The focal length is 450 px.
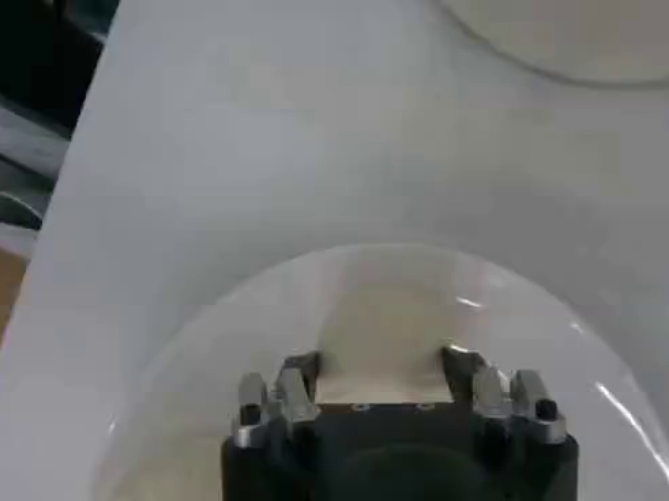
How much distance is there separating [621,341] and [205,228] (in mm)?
260

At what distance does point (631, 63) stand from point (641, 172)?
72mm

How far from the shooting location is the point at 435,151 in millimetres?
278

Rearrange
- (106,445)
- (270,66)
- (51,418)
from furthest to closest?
(270,66) → (51,418) → (106,445)

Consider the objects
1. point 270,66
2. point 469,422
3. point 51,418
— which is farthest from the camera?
point 270,66

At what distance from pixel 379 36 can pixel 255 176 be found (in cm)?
12.5

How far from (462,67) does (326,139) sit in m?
0.10

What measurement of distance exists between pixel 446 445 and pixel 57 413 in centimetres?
23.2

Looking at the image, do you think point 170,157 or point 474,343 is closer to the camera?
point 474,343

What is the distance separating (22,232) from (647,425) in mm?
918

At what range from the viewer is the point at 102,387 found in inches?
10.03

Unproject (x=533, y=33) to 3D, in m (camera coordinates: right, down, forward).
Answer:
(0.130, -0.142, 0.282)

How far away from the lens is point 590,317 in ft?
0.84

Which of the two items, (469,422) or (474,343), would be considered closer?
(469,422)

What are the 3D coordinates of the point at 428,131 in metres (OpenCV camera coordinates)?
(0.060, -0.076, 0.281)

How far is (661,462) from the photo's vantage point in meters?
0.23

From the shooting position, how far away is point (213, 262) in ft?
0.88

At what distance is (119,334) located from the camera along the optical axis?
10.23 inches

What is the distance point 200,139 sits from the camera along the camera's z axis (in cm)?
28.1

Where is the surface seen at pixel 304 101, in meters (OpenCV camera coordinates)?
(-0.019, -0.095, 0.286)

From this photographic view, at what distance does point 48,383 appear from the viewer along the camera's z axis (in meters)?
0.26

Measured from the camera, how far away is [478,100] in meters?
0.28

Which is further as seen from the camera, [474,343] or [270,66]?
[270,66]
